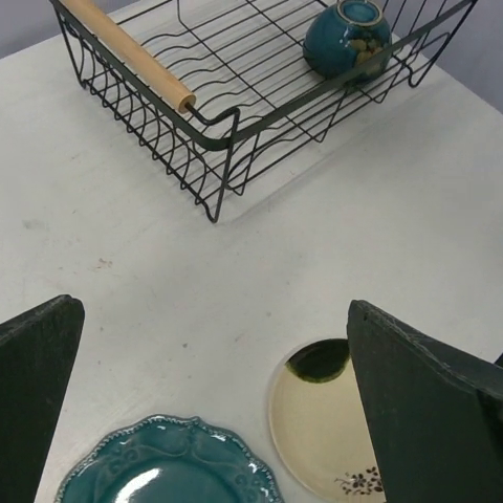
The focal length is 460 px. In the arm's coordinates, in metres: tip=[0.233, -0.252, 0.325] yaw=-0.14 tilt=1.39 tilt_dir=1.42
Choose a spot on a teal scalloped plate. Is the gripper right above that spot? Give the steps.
Teal scalloped plate: pixel (170, 460)
Where the gripper would land: (190, 433)
Gap right in the image ≈ -0.017 m
Gap up in the image ≈ -0.022 m
Image right, in the arm's axes = (cos(yaw), sin(yaw)) = (cos(-0.14), sin(-0.14)) = (0.990, -0.140)
Image up, in the arm's axes = (-sin(yaw), cos(yaw)) = (0.140, 0.990)
Move = gap right × image right + gap up × image up = -0.017 × (0.990, -0.140) + (-0.022) × (0.140, 0.990) = (-0.020, -0.019) m
Goal = tip + move = (0.233, -0.252) + (-0.020, -0.019) = (0.213, -0.271) m
Length of the move = √((-0.020)² + (-0.019)²) = 0.028 m
Lined up (within 0.02 m)? 0.028 ≥ 0.02, so no
